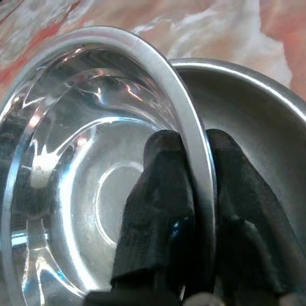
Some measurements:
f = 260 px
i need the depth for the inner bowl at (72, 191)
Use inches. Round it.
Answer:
6 inches
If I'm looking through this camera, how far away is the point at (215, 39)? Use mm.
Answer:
203 millimeters
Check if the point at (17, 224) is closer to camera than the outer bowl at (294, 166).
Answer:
No
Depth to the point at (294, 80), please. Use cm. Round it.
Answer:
15 centimeters
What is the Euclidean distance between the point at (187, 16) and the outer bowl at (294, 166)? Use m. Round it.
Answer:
0.19 meters
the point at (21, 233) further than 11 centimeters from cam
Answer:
Yes
